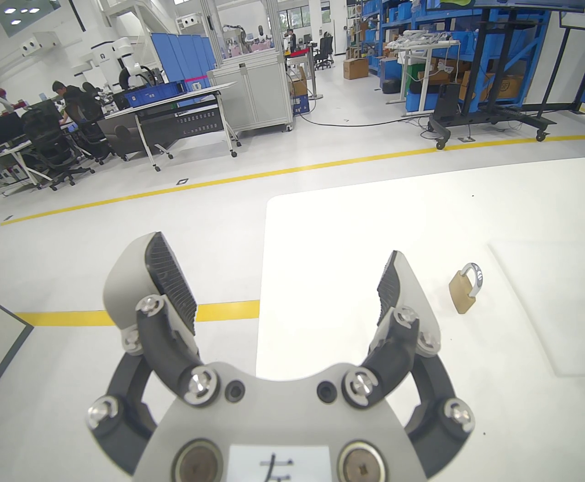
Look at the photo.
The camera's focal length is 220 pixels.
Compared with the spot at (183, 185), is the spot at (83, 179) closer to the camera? nope
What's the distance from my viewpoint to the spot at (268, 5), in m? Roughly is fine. ~2.5 m
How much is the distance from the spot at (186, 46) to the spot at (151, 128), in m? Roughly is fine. ~1.5 m
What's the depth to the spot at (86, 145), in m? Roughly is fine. ~3.4 m
